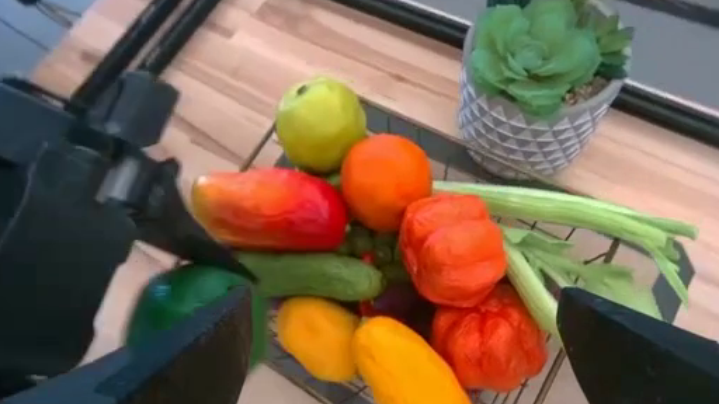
Input: If the green succulent shifted slightly left in the frame, would the horizontal distance between the green succulent and the yellow-green apple shrink?
Output: yes
Input: If an object sitting exactly at the photo's centre swapped places with the leek, which way would that object move, right or left?
Output: right
Input: Which way do you tap the yellow-green apple, right or left in this view, to open the gap between it and the green succulent?
Output: left
